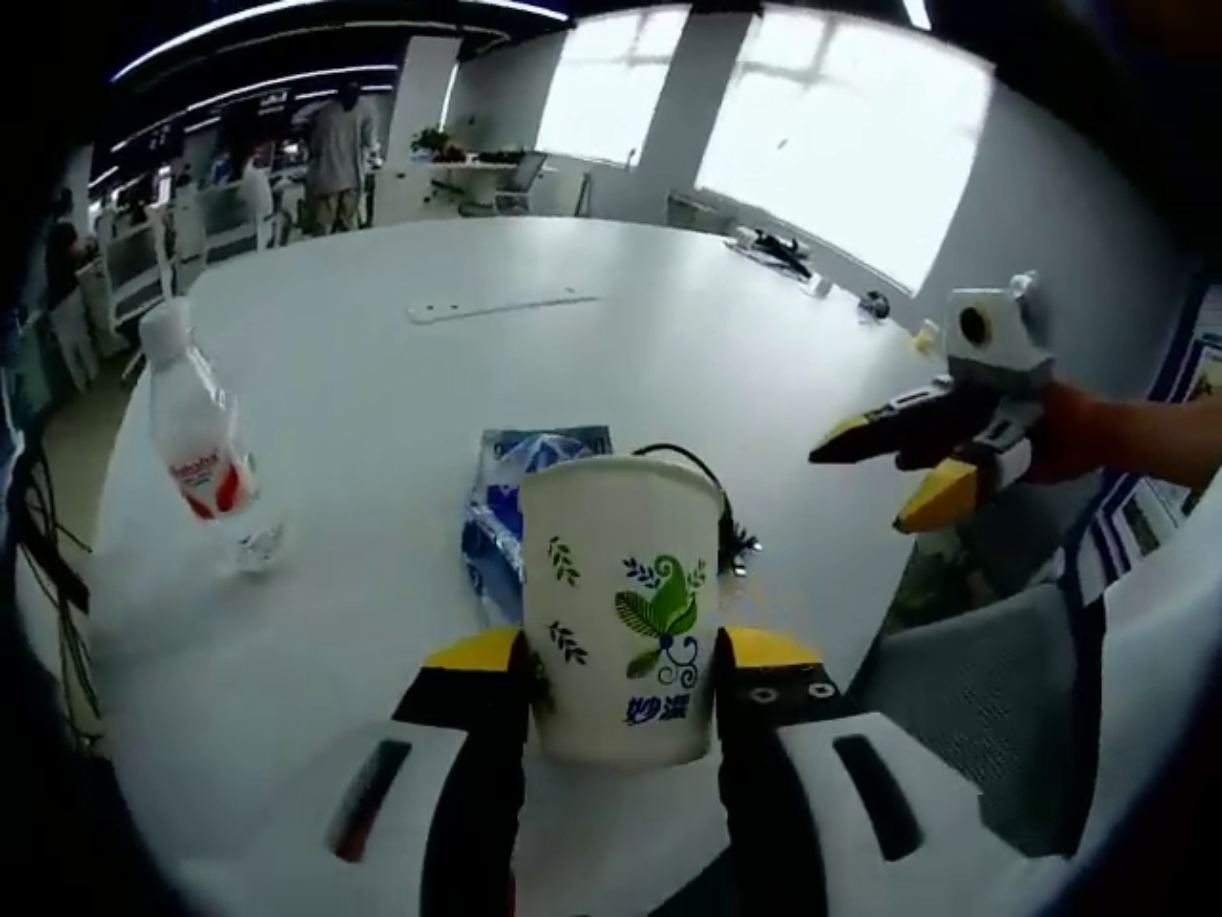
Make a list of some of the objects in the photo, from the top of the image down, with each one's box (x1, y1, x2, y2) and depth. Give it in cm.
- green potted plant: [411, 128, 451, 159]; 236.8 cm
- gray office chair: [458, 151, 548, 218]; 258.0 cm
- white plastic strip: [407, 287, 601, 325]; 45.7 cm
- blue plastic package: [462, 426, 611, 627]; 23.5 cm

